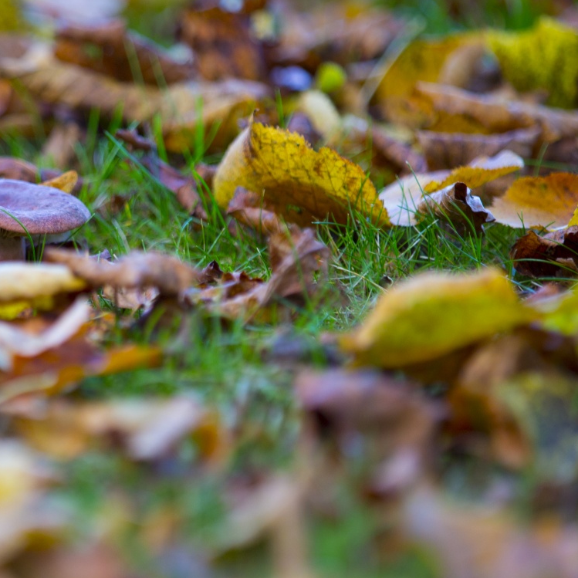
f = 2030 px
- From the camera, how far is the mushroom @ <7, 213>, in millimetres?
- It's about 613 millimetres away.
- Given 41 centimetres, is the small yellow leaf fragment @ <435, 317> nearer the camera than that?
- No
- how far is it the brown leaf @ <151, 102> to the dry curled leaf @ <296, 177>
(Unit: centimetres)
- 11.0 centimetres or so.
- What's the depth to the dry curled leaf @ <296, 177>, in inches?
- Close to 25.9 inches.
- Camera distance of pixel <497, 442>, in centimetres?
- About 54.7 centimetres from the camera.
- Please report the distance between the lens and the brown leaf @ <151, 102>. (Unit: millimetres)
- It's about 753 millimetres away.
